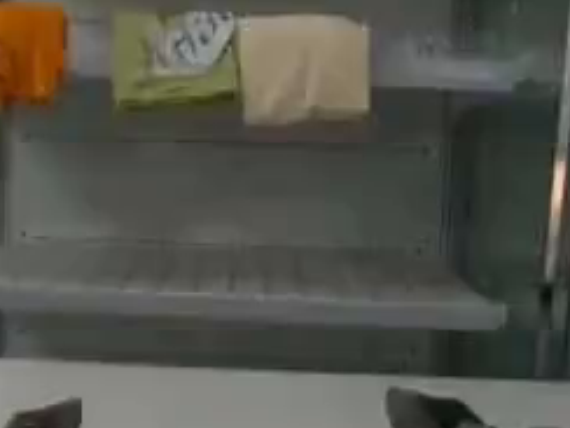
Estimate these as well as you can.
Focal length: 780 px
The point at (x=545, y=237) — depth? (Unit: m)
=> 1.098
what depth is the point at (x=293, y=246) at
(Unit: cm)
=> 156.5
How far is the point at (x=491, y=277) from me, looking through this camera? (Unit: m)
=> 1.341
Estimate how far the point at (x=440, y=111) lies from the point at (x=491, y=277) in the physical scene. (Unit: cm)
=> 37.0
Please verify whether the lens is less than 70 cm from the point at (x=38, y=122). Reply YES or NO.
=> NO
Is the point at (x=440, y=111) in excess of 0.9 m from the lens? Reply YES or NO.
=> YES
